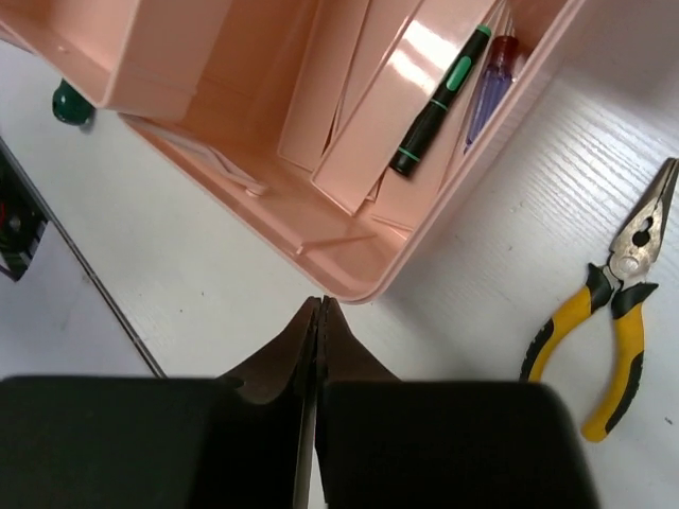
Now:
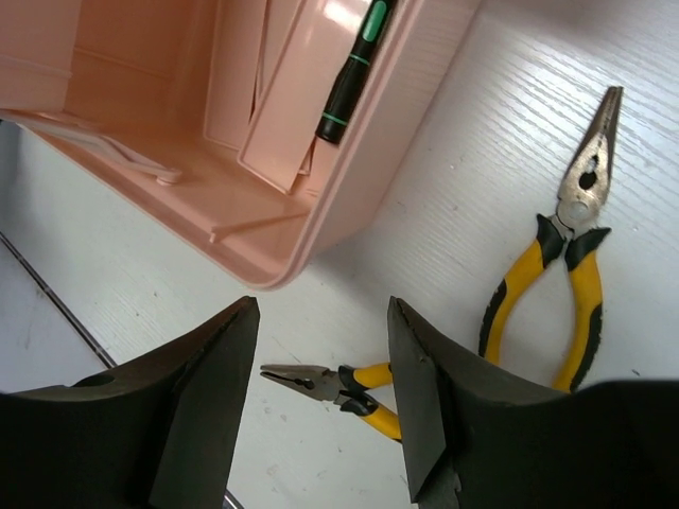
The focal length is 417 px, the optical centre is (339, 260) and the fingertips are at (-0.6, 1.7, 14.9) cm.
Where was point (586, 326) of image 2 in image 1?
[626, 371]
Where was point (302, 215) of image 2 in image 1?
[366, 238]
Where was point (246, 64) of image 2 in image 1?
[328, 96]
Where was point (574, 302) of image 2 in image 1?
[616, 348]
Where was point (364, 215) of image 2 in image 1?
[428, 246]
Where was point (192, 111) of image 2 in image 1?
[269, 130]
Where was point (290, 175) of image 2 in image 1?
[357, 199]
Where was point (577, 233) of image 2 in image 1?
[626, 285]
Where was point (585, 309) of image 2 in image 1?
[626, 355]
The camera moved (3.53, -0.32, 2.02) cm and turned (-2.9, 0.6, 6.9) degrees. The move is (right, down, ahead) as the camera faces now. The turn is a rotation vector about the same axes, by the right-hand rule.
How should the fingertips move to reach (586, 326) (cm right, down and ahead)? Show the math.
In image 1: (626, 371)
Lens distortion: small
Without the rotation = (626, 371) rotated by (2.9, -0.6, -6.9) degrees = (627, 314)
Parallax in x = 627 − 586 = 41 px
Pixels from centre = 627 − 339 = 288 px
Depth = (focal length × move right − pixels from centre × move ahead) ÷ parallax = (417 × 3.53 − 288 × 2.02) ÷ 41 = (1472.01 − 581.76) ÷ 41 = 890.25 ÷ 41 = 21.7 cm
Right of the camera ≈ 13.0 cm
Down from the camera ≈ 3.4 cm
From the fingertips = (right, down, depth) − fingertips = (13.0, 3.4, 21.7) − (-0.6, 1.7, 14.9) = (13.6, 1.7, 6.8) cm
If I closed now, would that point be between the fingertips? no
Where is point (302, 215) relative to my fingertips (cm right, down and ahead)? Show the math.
In image 1: (366, 238)
Lens distortion: small
Without the rotation = (366, 238) rotated by (2.9, -0.6, -6.9) degrees = (358, 214)
Parallax in x = 358 − 302 = 56 px
Pixels from centre = 358 − 339 = 19 px
Depth = (focal length × move right − pixels from centre × move ahead) ÷ parallax = (417 × 3.53 − 19 × 2.02) ÷ 56 = (1472.01 − 38.38) ÷ 56 = 1433.63 ÷ 56 = 25.6 cm
Right of the camera = (x − centre x) × depth ÷ focal length = (302 − 339) × 25.6 ÷ 417 = -2.3 cm
Down from the camera = (y − centre y) × depth ÷ focal length = (215 − 260) × 25.6 ÷ 417 = -2.8 cm
From the fingertips = (right, down, depth) − fingertips = (-2.3, -2.8, 25.6) − (-0.6, 1.7, 14.9) = (-1.7, -4.5, 10.7) cm
If I closed now, would that point be between the fingertips? no
